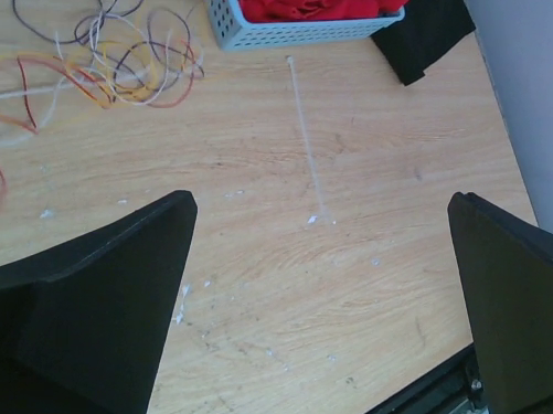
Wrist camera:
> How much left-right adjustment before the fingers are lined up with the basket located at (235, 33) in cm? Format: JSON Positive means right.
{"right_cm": -9.0}
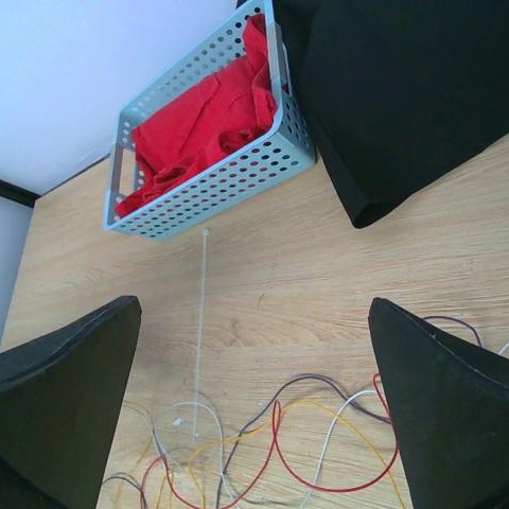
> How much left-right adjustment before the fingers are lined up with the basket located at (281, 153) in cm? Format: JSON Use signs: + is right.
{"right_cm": 2.0}
